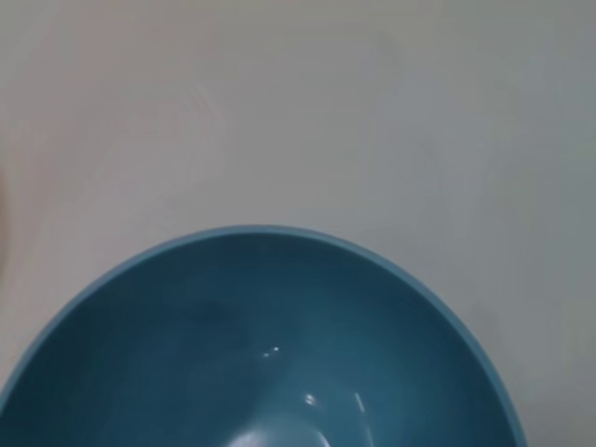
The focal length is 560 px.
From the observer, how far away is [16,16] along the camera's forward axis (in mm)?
348

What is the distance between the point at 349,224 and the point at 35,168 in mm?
165

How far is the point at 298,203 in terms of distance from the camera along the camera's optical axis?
266mm

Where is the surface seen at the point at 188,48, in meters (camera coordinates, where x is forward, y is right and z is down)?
(0.319, -0.065, -0.099)

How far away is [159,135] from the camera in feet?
0.963

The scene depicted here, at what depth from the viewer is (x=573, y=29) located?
11.61 inches

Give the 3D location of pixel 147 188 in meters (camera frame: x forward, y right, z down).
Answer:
(0.279, -0.077, -0.018)

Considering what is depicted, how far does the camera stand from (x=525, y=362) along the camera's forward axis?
0.222m

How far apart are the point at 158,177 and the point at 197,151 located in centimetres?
2.3

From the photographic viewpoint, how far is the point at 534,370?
22.0 centimetres

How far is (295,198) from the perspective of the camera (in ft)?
0.877

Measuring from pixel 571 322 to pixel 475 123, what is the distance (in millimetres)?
103

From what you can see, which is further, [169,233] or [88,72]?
[88,72]

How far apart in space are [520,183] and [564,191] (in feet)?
0.062

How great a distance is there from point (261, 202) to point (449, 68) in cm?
12.1

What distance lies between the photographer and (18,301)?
0.259 m

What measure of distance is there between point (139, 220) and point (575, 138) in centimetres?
20.9

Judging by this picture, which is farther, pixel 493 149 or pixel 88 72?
pixel 88 72

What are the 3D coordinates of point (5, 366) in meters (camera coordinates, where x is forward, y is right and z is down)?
(0.246, -0.129, 0.061)

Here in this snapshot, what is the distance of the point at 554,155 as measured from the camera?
0.860ft
